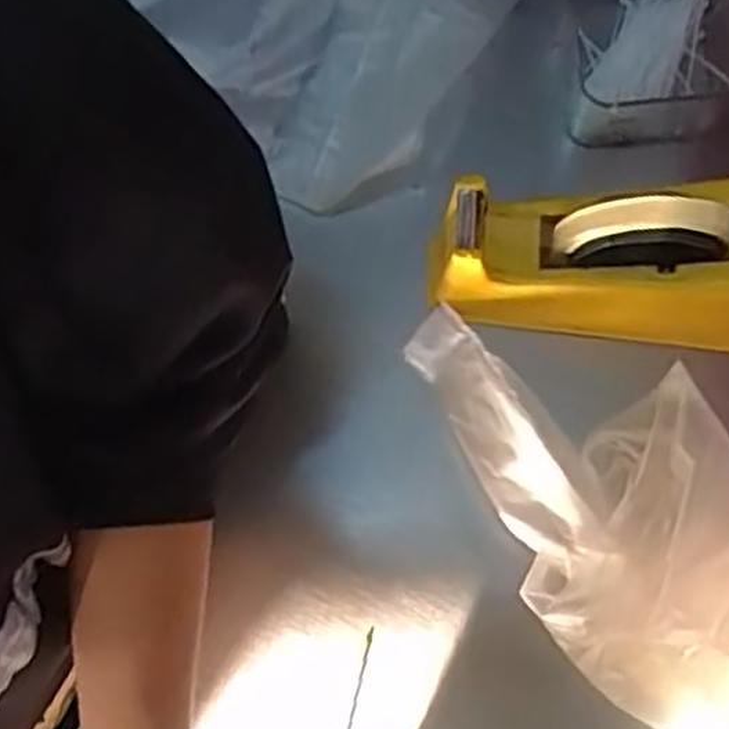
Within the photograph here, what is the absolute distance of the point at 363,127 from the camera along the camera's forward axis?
1.787 feet

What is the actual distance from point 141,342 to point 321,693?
0.364m

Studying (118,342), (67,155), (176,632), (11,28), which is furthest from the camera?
(176,632)

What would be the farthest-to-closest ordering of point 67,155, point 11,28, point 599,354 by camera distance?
point 599,354, point 67,155, point 11,28

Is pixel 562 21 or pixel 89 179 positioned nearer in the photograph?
pixel 89 179

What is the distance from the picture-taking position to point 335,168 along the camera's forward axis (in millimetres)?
547

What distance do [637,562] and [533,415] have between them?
0.299 feet

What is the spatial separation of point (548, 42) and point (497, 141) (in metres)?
0.075

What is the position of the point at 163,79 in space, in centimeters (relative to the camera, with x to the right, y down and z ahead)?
(-6.1, -8.7, 29.1)

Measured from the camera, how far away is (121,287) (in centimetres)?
29.4

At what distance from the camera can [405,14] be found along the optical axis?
543 millimetres

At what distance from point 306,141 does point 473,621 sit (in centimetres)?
30.0

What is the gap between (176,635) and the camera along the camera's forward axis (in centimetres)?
37.0

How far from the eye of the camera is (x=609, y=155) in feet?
2.073

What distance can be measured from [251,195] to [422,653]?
0.285 meters

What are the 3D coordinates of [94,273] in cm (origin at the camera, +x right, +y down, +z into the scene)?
(-8.1, -2.7, 28.6)

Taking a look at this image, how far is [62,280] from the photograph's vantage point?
281mm

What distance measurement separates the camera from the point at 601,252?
46.5 cm

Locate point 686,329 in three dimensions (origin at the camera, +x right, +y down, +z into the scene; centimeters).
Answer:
(17.3, -1.9, 49.7)

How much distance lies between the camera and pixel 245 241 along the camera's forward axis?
12.86 inches

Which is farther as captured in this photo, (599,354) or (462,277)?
(599,354)

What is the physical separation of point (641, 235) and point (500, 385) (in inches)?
4.15

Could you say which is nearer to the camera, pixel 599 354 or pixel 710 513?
pixel 710 513
